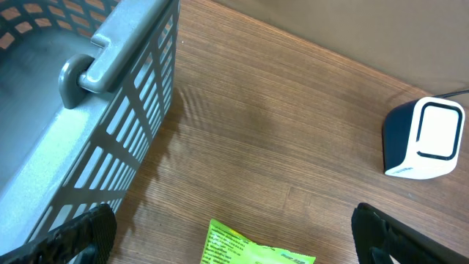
Does dragging the grey plastic basket at (86,89) rightward take it away from the middle of the image?
=> no
To hold on to the white barcode scanner for as long as possible while panning, which way should the camera go, right or left?
=> right
If an object at the centre and the white barcode scanner were listed from left to right, would the white barcode scanner be listed after or before the centre object?
=> after
